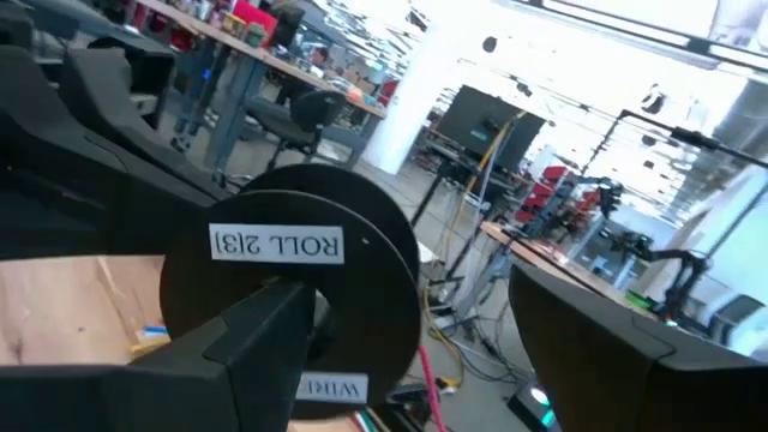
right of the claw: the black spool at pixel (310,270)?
No.
